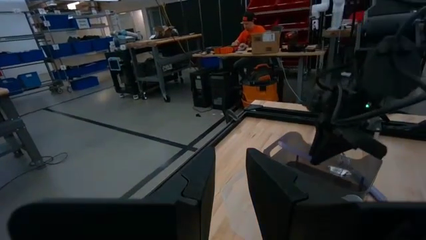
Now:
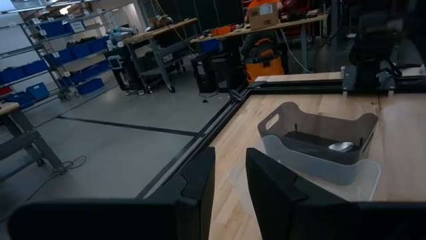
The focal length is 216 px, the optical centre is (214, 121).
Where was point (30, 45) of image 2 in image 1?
[30, 33]
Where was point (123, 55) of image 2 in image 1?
[124, 57]
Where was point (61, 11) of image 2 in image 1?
[69, 6]
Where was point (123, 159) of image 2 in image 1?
[107, 162]
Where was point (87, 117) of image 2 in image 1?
[76, 114]
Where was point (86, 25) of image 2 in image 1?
[92, 23]
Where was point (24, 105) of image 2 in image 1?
[13, 91]
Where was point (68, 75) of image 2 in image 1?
[64, 68]
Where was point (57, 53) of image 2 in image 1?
[57, 45]
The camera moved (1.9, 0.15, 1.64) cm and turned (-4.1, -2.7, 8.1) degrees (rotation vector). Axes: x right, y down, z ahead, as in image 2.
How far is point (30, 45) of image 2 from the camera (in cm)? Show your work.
Same point in image 1: (30, 33)
Lens distortion: small
With the camera's turn undone = (30, 33) rotated by (4.1, 2.7, -8.1) degrees = (31, 45)
Shift in x = 31 - 30 = 1 px, too small to triangulate
Estimated depth ≈ 442.1 cm
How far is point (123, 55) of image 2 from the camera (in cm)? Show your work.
Same point in image 1: (124, 57)
Lens distortion: small
With the camera's turn undone = (124, 57) rotated by (4.1, 2.7, -8.1) degrees = (125, 54)
Shift in x = 125 - 123 = 2 px, too small to triangulate
Estimated depth ≈ 383.5 cm
